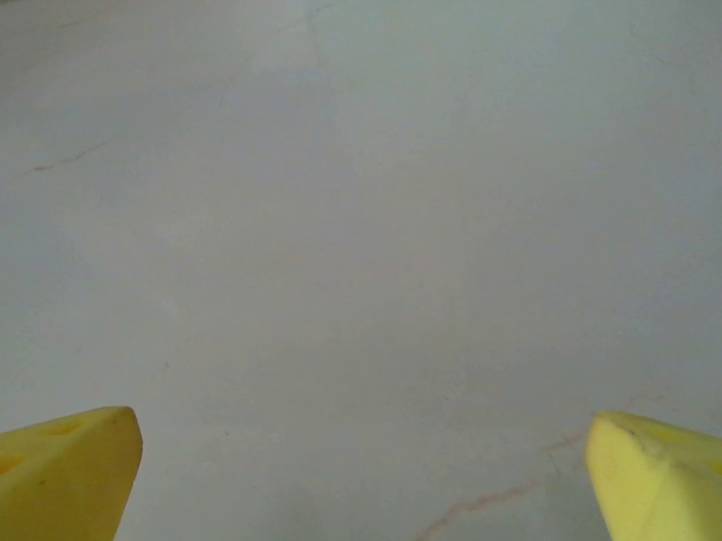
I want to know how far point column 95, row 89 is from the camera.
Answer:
approx. 11in
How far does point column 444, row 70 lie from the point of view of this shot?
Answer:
approx. 9in
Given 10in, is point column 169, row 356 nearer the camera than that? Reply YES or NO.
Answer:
YES
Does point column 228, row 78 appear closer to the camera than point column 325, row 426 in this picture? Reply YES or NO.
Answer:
NO
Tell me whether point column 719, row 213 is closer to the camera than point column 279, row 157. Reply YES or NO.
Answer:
YES
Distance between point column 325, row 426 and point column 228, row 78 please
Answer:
approx. 8in
